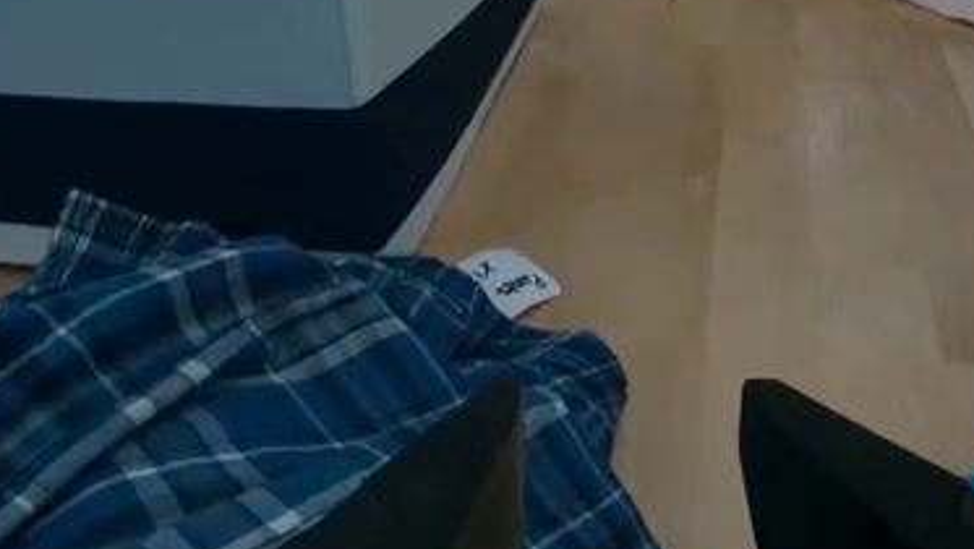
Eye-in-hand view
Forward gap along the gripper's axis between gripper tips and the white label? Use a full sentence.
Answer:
Ignoring sideways offset, the white label is ahead of the fingertips along the gripper's axis by 22.1cm.
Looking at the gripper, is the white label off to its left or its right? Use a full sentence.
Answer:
The lateral correction needed for the white label is to the left.
